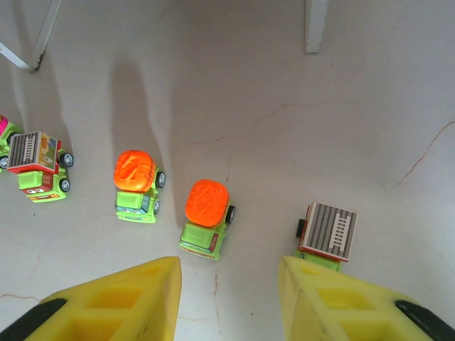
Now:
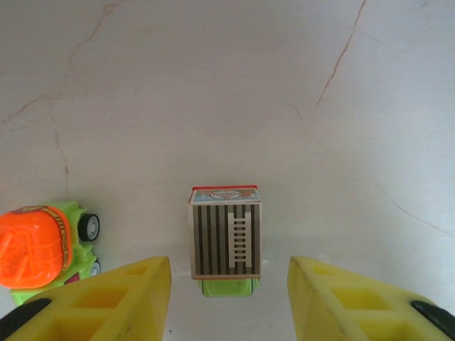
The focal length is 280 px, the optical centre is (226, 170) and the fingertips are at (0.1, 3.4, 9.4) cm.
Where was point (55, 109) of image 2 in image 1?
[235, 145]
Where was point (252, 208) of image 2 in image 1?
[352, 215]
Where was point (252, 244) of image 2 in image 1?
[347, 237]
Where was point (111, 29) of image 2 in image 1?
[282, 115]
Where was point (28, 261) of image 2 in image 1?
[209, 206]
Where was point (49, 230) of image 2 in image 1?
[225, 195]
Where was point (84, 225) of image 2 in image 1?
[230, 211]
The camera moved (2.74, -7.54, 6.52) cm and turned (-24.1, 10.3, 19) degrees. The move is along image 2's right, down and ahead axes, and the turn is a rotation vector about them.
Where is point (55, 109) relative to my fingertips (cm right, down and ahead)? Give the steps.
Same point in image 1: (235, 145)
Lens distortion: small
Without the rotation = (235, 145) rotated by (24.1, -10.3, -19) degrees = (150, 22)
Disparity in x = 150 − 55 = 95 px
Pixels from centre = 150 − 226 = -76 px
Depth = (focal length × move right − pixels from centre × move ahead) / disparity = (280 × 2.74 − (-76) × 6.52) / 95 = (767.2 − (-495.52)) / 95 = 1262.72 / 95 = 13.3 cm
Right of the camera = (x − centre x) × depth / focal length = (55 − 226) × 13.3 / 280 = -8.1 cm
Down from the camera = (y − centre y) × depth / focal length = (109 − 170) × 13.3 / 280 = -2.9 cm
Offset = (right, down, depth) − fingertips = (-8.1, -2.9, 13.3) − (0.1, 3.4, 9.4) = (-8.2, -6.3, 3.9) cm
Between the fingers? no
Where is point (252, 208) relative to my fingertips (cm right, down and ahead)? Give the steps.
Same point in image 1: (352, 215)
Lens distortion: small
Without the rotation = (352, 215) rotated by (24.1, -10.3, -19) degrees = (288, 62)
Disparity in y = 62 − 208 = -146 px
Pixels from centre = 62 − 170 = -108 px
Depth = (focal length × move down − pixels from centre × move ahead) / disparity = (280 × (-7.54) − (-108) × 6.52) / (-146) = (-2111.2 − (-704.16)) / (-146) = -1407.04 / (-146) = 9.6 cm
Right of the camera = (x − centre x) × depth / focal length = (252 − 226) × 9.6 / 280 = 0.9 cm
Down from the camera = (y − centre y) × depth / focal length = (208 − 170) × 9.6 / 280 = 1.3 cm
Offset = (right, down, depth) − fingertips = (0.9, 1.3, 9.6) − (0.1, 3.4, 9.4) = (0.8, -2.1, 0.2) cm
Between the fingers? maybe
